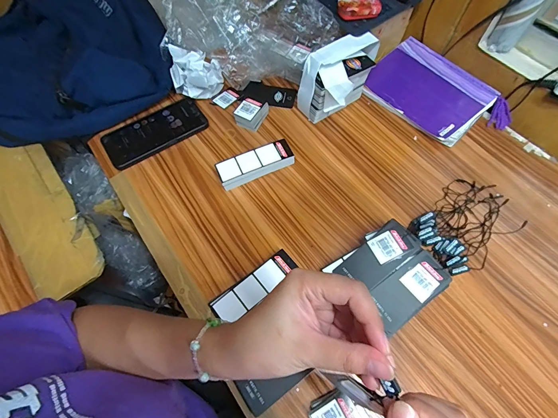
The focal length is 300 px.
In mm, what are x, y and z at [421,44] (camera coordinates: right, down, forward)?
(277, -320, 581)

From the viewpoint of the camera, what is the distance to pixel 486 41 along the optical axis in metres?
0.51

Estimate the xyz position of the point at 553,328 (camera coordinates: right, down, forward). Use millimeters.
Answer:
(351, 153, 382)

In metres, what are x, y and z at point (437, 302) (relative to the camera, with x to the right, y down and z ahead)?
(0.209, 0.124, 0.396)

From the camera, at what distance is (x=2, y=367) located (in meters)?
0.20

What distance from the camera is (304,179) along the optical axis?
1.588 feet

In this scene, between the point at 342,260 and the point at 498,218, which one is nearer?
the point at 342,260

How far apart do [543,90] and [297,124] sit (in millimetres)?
394

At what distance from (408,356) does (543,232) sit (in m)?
0.28

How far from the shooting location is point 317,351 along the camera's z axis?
18.4cm

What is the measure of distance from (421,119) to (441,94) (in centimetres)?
6.2

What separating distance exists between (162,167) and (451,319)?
0.48 meters

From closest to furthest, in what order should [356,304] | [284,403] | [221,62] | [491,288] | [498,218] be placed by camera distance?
[356,304] → [284,403] → [491,288] → [498,218] → [221,62]

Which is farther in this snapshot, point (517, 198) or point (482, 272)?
point (517, 198)

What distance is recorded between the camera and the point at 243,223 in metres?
0.45

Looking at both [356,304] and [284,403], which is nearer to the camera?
[356,304]

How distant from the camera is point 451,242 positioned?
16.74 inches

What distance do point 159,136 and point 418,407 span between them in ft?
1.66

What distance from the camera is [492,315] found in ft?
1.28

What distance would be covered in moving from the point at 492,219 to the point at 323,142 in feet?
0.94

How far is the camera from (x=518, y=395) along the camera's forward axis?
13.82 inches

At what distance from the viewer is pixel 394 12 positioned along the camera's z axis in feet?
1.65

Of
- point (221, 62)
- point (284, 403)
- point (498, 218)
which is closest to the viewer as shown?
point (284, 403)
